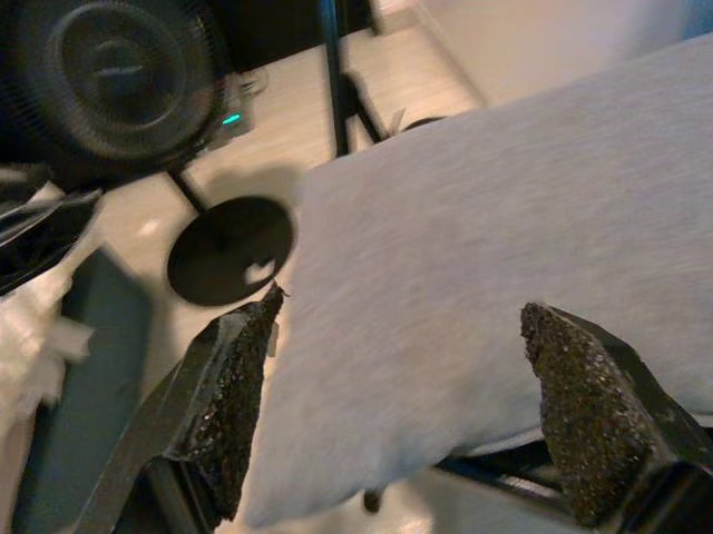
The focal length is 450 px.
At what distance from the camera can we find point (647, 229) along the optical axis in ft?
0.681

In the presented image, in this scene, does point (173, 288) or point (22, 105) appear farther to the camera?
point (173, 288)

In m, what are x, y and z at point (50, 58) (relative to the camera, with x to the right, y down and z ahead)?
(-0.443, -0.295, 0.654)

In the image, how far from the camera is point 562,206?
225mm

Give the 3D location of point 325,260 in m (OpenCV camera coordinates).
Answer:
(-0.019, -0.001, 0.277)

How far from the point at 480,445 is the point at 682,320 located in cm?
10.4

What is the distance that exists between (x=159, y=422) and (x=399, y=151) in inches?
10.25

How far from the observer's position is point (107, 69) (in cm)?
68.6

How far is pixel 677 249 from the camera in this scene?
201 millimetres

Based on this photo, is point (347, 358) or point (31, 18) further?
point (31, 18)

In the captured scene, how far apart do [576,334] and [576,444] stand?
2.1 cm

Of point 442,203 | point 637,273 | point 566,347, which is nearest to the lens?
point 566,347

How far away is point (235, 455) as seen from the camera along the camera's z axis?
0.270 ft

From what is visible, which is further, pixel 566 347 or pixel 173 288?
pixel 173 288

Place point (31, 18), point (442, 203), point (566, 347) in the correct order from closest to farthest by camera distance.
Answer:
point (566, 347) < point (442, 203) < point (31, 18)

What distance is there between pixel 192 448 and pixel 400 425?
0.157 m

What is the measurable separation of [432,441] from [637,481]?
147 mm

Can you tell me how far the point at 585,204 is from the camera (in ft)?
0.728

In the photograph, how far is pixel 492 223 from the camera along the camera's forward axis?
9.19 inches

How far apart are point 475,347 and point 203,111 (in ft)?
2.332

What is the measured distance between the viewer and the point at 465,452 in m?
0.215

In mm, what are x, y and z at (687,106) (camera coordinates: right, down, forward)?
(177, -84, 243)

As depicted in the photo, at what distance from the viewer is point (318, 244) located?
0.291 meters
